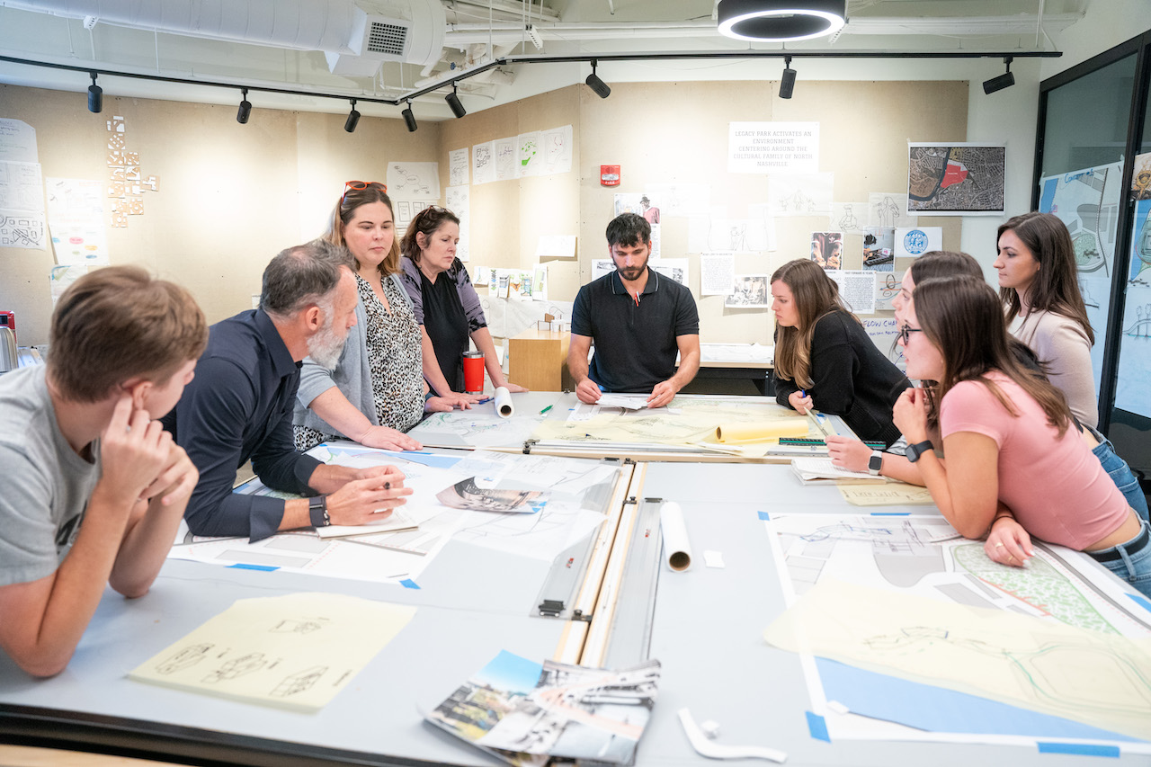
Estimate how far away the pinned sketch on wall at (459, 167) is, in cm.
586.7
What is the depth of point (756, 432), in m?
2.35
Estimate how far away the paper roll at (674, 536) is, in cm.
142.0
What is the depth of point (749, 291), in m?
4.95
